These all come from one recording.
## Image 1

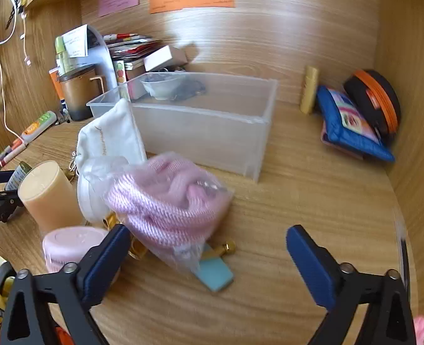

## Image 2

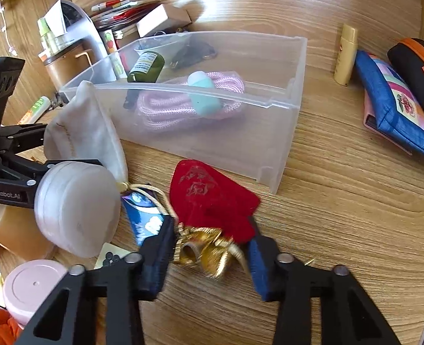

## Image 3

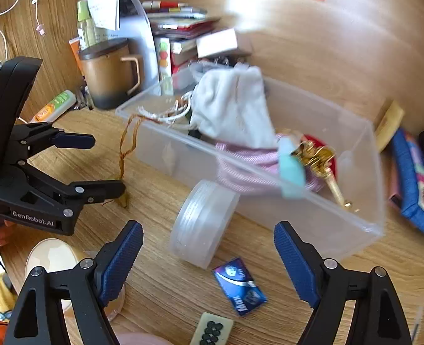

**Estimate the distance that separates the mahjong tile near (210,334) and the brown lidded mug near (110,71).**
approx 35.1 centimeters

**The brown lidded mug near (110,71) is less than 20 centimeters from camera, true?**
No.

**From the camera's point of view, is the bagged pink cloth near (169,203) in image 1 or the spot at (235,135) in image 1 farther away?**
Looks like the spot at (235,135) in image 1.

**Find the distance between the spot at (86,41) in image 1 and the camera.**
Its depth is about 24.6 centimeters.

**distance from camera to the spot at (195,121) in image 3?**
About 19.9 centimeters.

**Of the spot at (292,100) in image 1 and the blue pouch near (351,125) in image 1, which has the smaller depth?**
The blue pouch near (351,125) in image 1.

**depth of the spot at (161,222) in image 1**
The spot at (161,222) in image 1 sits about 11.7 centimeters away.

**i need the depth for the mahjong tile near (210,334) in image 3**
The depth is 10.5 centimeters.

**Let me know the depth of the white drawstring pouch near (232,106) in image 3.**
Its depth is about 19.5 centimeters.

